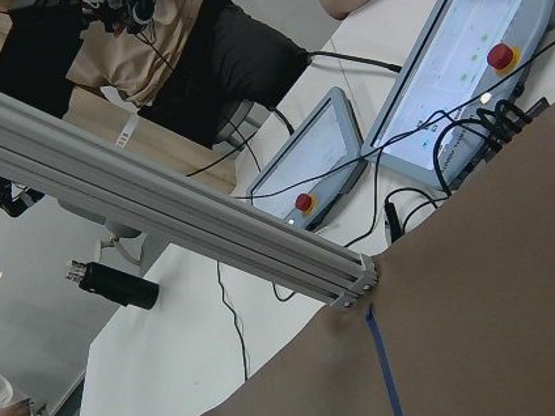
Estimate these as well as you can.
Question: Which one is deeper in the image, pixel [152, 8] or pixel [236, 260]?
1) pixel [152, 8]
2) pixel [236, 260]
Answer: 1

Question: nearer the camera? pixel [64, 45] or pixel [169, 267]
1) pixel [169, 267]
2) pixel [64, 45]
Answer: 2

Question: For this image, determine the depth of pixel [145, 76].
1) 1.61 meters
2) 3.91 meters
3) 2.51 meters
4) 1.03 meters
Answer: 1

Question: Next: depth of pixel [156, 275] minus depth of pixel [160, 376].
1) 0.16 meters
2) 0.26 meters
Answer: 2

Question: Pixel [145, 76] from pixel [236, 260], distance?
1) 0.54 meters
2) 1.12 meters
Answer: 2

